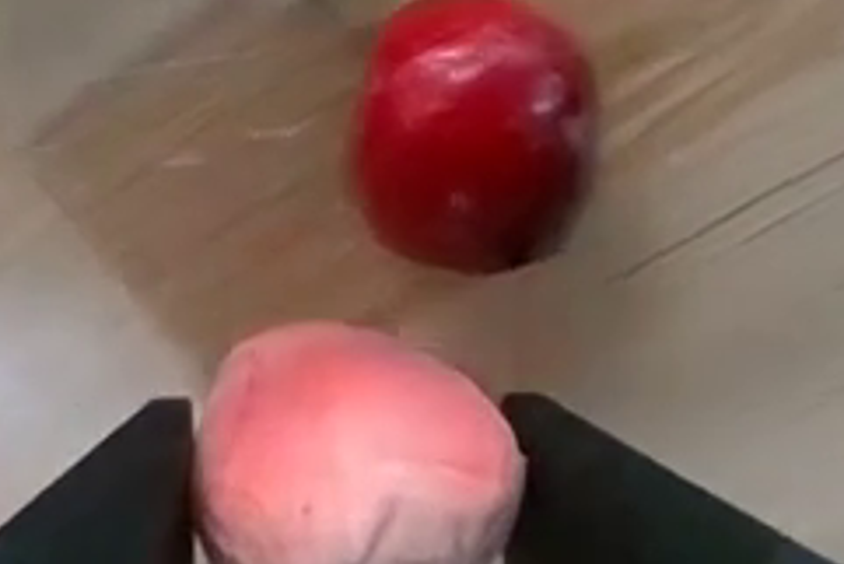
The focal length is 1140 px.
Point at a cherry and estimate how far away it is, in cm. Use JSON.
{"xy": [474, 134], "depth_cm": 8.8}
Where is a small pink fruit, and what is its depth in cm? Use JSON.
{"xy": [358, 488], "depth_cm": 8.7}
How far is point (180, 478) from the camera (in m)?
0.090
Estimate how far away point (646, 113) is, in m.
0.105
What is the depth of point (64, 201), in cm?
11.4
